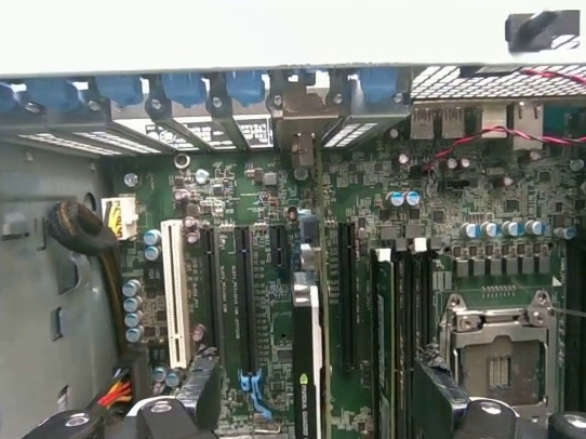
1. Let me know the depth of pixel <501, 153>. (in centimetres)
25.7 centimetres
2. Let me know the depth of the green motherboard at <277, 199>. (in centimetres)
25.5 centimetres
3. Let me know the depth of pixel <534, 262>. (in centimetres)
25.8 centimetres
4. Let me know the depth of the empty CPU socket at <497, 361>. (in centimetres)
26.3 centimetres
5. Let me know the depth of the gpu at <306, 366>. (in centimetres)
19.0 centimetres
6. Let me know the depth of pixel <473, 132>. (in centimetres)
24.4 centimetres
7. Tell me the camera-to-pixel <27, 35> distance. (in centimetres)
10.2 centimetres
